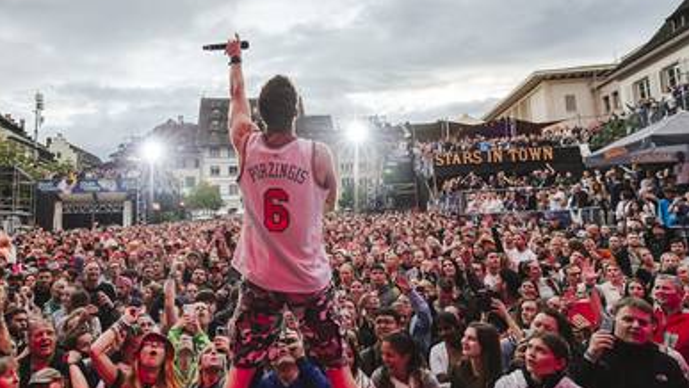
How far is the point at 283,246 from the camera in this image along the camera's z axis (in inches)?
108

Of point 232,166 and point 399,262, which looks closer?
point 399,262

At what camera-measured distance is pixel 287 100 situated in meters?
2.86

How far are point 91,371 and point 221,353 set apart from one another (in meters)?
1.34

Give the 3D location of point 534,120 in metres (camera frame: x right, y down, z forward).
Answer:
(16.82, -6.84, 47.93)

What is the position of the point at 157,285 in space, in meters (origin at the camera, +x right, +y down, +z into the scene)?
(-3.47, 1.68, 8.81)

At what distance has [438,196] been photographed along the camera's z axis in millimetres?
26992

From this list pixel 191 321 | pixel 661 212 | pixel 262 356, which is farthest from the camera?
pixel 661 212

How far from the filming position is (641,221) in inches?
479

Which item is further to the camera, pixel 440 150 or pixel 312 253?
pixel 440 150

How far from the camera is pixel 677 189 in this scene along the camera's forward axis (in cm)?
1360

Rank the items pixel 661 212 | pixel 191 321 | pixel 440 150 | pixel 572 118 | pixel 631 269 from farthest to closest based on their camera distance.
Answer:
pixel 572 118, pixel 440 150, pixel 661 212, pixel 631 269, pixel 191 321

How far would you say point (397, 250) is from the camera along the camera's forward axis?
1297 cm

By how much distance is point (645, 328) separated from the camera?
173 inches

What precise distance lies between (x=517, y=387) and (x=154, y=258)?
472 inches

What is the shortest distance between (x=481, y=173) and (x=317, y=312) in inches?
1020

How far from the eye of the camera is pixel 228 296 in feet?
30.6

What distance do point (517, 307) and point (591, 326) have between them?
1.46 m

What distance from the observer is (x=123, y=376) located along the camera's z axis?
4304mm

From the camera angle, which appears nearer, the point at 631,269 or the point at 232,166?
the point at 631,269

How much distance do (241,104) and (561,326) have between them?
3508 mm

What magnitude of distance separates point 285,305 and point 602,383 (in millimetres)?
2836

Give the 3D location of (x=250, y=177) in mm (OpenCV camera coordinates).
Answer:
(-558, -99, 2805)
